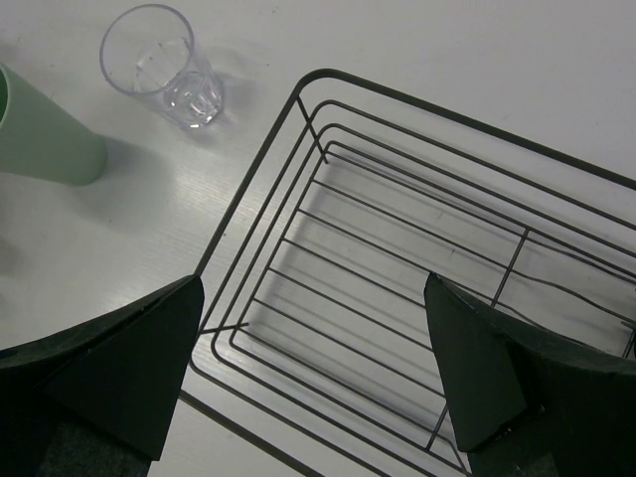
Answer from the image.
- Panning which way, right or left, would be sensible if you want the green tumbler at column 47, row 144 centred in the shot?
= left
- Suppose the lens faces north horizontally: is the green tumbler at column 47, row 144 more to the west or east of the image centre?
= west
